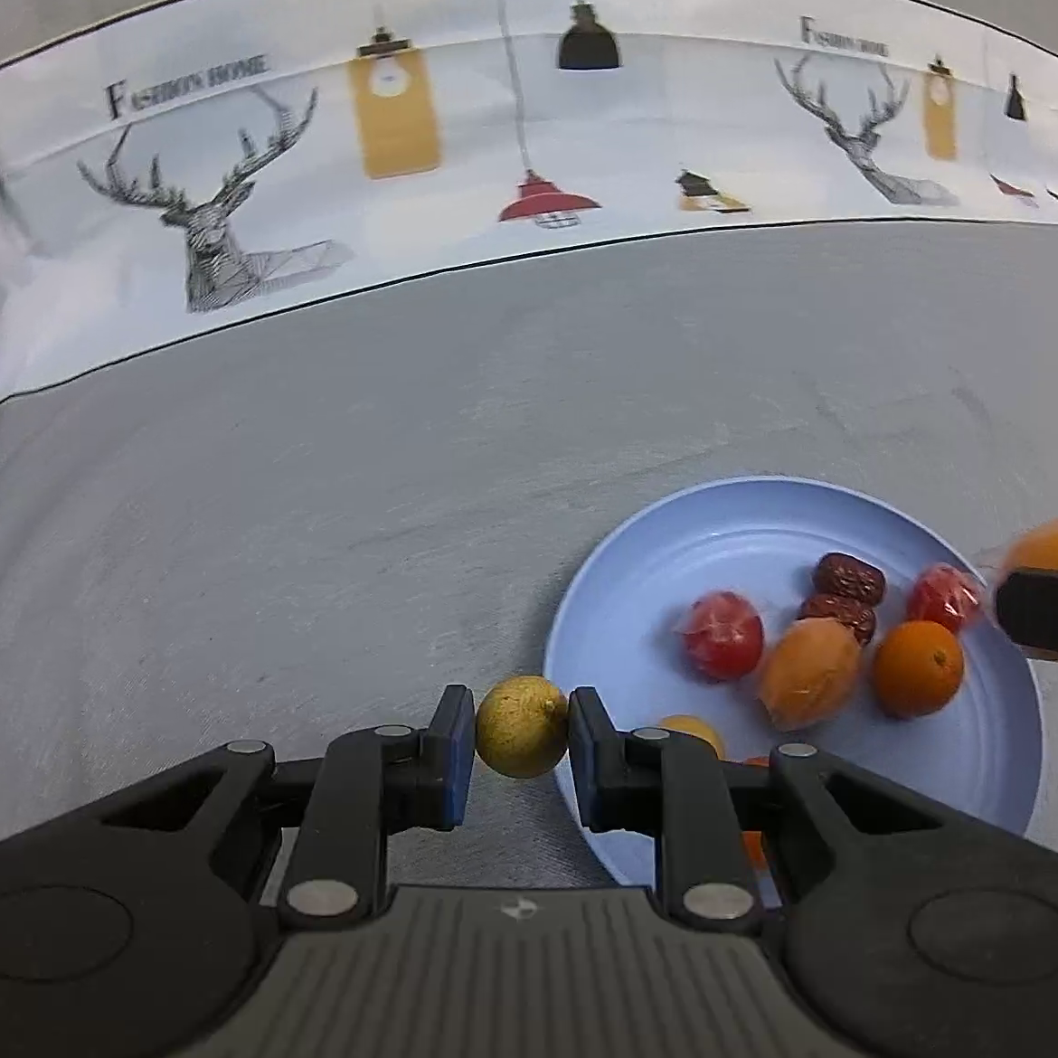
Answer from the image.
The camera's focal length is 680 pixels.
Is the red fruit at (722,630) less wide than 3 in? Yes or no? Answer: Yes
What depth direction, closer to the camera or farther from it, takes the red fruit at (722,630) to the small round yellow-brown fruit at (522,724)? Answer: Closer
Regarding the picture, is the light blue plate at (752,536) down or up from the small round yellow-brown fruit at (522,724)? Answer: Up
